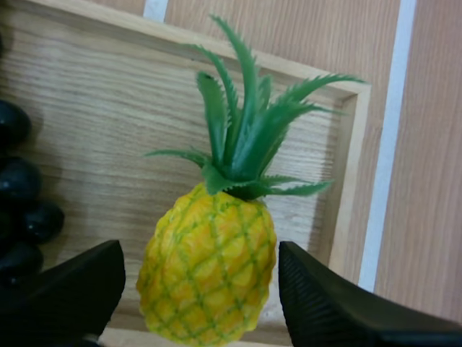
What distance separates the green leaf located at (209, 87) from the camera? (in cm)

10.8 centimeters, roughly.

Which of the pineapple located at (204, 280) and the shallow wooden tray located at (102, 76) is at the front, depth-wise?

I'd say the pineapple.

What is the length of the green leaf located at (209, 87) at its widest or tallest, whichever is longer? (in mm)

close to 32 millimeters

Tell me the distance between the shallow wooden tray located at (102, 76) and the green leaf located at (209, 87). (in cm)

That's roughly 7.6 centimeters.

